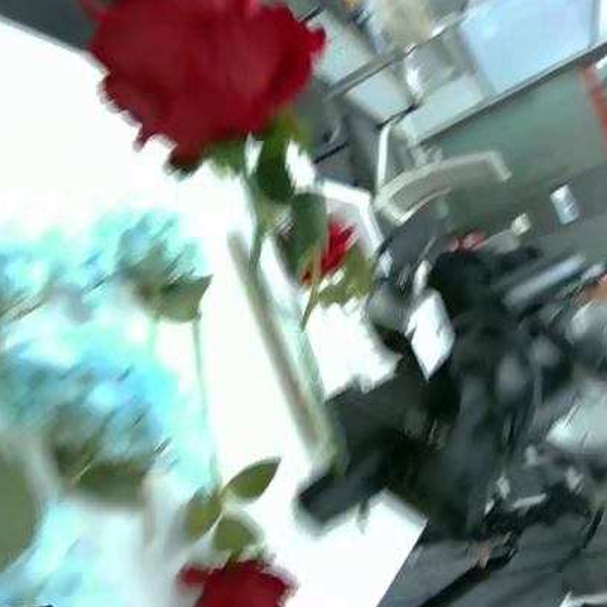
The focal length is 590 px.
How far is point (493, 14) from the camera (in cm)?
375.6
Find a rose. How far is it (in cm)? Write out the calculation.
Pixel: (239, 597)
Endpoints: (194, 604), (290, 594)
Size in the image = √((290 - 194)² + (604 - 594)²) = 97 px
Real size ≈ 7.9 cm
Depth = focal length × real size / size in the image = 590 × 7.9 / 97 = 48.1 cm
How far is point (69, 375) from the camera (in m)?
0.399
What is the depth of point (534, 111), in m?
4.753
